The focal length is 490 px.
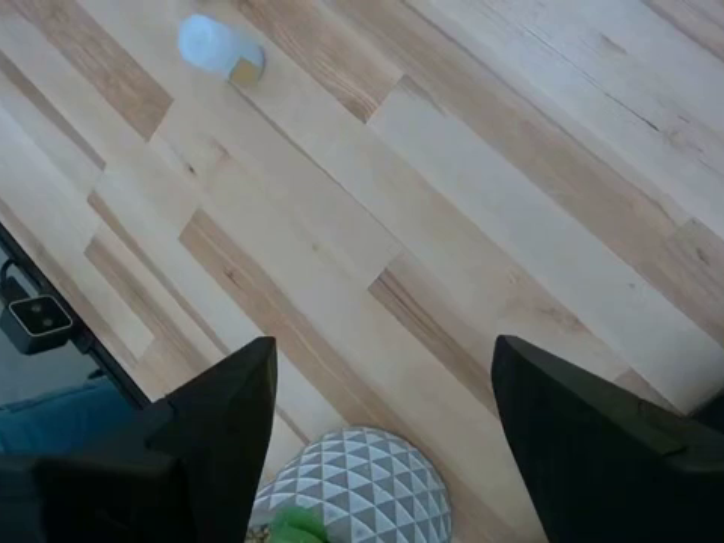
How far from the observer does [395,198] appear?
13.71 inches

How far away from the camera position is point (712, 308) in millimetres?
292

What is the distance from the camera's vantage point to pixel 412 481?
1.054 feet

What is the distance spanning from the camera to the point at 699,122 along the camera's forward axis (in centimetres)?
28.3

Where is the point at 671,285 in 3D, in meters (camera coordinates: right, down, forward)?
(0.185, 0.009, 0.297)

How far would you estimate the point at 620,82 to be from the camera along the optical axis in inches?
11.56

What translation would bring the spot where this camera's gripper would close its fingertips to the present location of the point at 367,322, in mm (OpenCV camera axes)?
(-3, 18, 257)

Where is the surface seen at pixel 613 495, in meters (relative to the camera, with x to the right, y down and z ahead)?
(0.034, 0.031, 0.067)

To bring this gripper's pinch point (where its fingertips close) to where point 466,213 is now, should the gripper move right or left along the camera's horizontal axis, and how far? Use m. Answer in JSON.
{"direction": "right", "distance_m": 0.064}

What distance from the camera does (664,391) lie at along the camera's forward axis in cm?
30.6

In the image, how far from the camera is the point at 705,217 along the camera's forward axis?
0.945 ft

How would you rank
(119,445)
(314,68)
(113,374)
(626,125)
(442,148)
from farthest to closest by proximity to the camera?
(113,374), (314,68), (442,148), (626,125), (119,445)

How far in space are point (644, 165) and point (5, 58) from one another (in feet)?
1.85

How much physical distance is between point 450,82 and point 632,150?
119mm

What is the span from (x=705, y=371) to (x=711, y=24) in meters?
0.20

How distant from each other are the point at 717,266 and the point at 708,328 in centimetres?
3.7

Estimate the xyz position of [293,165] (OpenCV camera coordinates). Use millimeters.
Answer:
(-53, -81, 372)

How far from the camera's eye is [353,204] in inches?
14.14

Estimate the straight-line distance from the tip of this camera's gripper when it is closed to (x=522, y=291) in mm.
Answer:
240

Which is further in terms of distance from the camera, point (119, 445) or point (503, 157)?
point (503, 157)

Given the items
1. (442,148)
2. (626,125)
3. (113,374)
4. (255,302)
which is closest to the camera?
(626,125)

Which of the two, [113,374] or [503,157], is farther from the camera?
[113,374]

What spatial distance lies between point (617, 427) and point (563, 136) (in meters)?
0.28

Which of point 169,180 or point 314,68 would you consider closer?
point 314,68

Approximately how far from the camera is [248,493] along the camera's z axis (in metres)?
0.08

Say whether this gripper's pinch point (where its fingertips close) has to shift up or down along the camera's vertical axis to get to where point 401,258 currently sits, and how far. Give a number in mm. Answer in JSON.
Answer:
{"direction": "up", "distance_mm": 29}

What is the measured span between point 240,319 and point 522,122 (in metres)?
0.26
